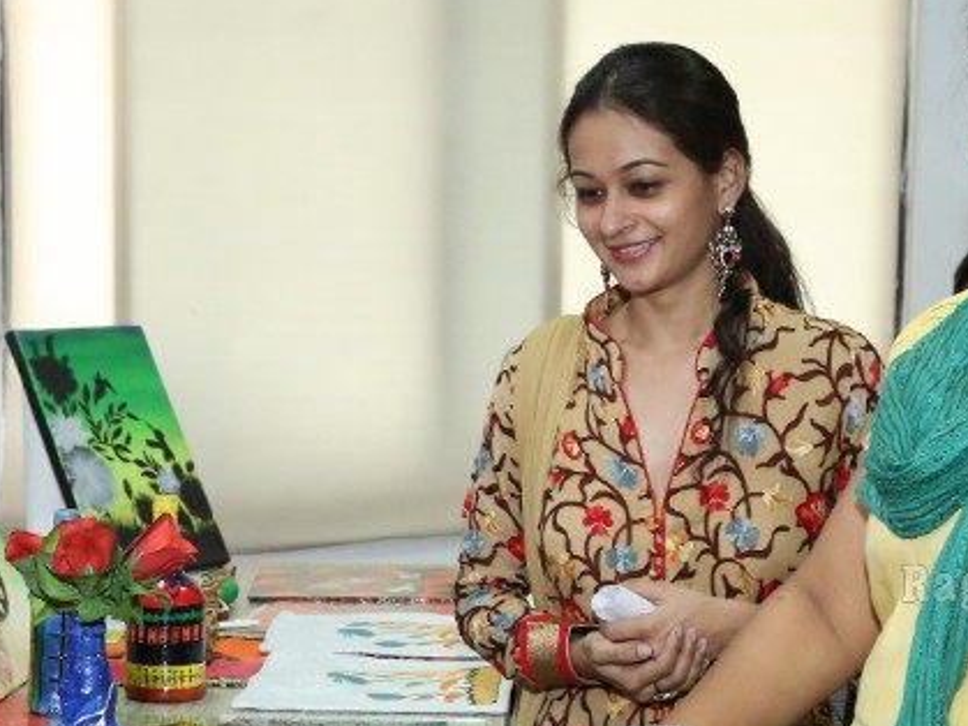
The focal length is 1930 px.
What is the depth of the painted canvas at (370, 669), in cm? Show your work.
Opposite edges: (234, 701), (508, 701)
Physical span ~ 36.8 cm
Apparent span = 508 - 234 = 274 px
Distance = focal length * physical span / apparent span = 1930 * 36.8 / 274 = 259.2 cm
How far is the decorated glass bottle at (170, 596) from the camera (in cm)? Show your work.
Opposite edges: (169, 498), (169, 702)
Physical span ~ 25.6 cm
Apparent span = 702 - 498 = 204 px
Distance = focal length * physical span / apparent span = 1930 * 25.6 / 204 = 242.2 cm
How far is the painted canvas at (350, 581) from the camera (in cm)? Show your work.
Opposite edges: (249, 583), (453, 583)
Physical span ~ 36.0 cm
Apparent span = 453 - 249 = 204 px
Distance = focal length * physical span / apparent span = 1930 * 36.0 / 204 = 340.6 cm
